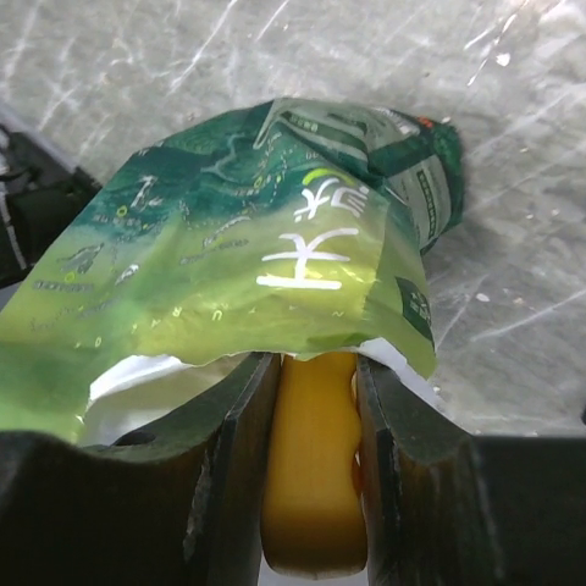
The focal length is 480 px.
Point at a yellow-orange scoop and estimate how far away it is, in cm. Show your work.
Position in the image: (311, 512)
Edge pixels: (267, 468), (355, 463)
Size in pixels = √((355 − 267)² + (468 − 463)²) = 88 px
True size ≈ 1.9 cm
Depth = focal length × true size / size in pixels = 480 × 1.9 / 88 = 10.4 cm
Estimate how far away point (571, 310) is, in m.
0.29
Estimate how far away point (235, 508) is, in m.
0.08
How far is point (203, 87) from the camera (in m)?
0.36
